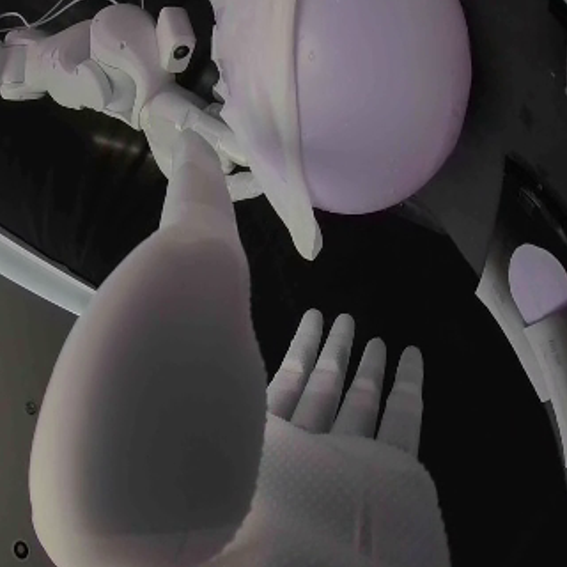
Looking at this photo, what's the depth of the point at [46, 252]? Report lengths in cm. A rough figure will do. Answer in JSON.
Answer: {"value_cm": 106}
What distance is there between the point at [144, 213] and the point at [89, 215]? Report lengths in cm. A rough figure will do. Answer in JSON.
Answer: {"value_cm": 34}
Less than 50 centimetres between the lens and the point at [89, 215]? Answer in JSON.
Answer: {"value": false}
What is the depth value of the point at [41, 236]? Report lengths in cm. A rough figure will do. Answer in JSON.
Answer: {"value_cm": 99}
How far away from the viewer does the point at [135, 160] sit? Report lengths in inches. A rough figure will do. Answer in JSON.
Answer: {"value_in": 40}
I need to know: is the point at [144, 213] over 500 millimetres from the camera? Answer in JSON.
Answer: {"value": true}
